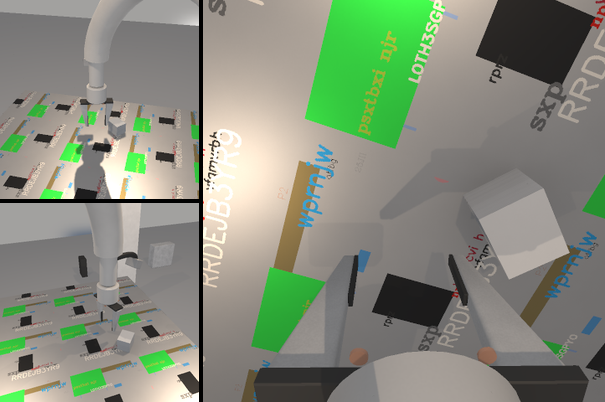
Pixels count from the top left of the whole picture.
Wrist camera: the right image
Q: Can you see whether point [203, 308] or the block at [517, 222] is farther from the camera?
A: point [203, 308]
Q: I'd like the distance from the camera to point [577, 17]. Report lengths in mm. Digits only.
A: 163
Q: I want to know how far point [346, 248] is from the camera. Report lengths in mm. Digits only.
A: 206
